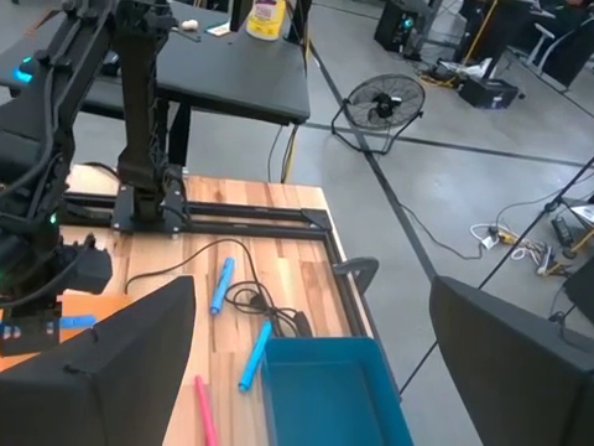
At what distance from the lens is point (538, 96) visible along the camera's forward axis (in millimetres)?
5230

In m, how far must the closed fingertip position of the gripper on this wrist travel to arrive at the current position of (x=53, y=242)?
0.39

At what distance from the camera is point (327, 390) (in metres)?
0.62

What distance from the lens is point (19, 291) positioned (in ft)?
1.23

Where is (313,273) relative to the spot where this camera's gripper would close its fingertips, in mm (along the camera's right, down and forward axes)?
(27, 80, 689)

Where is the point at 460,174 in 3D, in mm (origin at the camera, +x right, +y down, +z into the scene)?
(1279, -380, 3199)

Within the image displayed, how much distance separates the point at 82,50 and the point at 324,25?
5352 mm

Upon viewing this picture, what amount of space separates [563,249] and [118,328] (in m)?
3.10

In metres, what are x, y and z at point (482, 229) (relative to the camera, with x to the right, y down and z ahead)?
(1.212, 0.047, 2.688)

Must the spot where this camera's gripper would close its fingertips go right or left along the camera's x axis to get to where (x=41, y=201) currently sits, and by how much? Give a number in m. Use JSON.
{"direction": "left", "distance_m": 0.239}

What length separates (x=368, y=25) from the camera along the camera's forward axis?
5.70 metres

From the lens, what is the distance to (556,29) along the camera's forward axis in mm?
4512

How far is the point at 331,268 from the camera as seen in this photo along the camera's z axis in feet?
2.69

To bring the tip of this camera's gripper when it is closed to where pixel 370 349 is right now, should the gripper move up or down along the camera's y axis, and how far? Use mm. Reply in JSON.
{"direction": "down", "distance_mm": 183}

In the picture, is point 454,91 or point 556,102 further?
point 556,102

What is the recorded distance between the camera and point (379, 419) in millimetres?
603

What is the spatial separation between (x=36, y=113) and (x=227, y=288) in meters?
0.43

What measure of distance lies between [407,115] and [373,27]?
3.33 meters

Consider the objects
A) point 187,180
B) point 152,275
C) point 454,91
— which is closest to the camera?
point 152,275

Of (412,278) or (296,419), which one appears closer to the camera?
(296,419)

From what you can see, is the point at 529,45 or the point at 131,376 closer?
the point at 131,376

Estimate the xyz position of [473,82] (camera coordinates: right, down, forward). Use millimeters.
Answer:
(1909, -1523, 4442)

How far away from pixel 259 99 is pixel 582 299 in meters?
2.26

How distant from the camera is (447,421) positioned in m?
1.62

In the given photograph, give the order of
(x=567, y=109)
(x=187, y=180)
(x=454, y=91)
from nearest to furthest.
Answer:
(x=187, y=180), (x=454, y=91), (x=567, y=109)

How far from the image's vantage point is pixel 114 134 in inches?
90.00

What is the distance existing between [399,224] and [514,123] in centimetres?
267.5
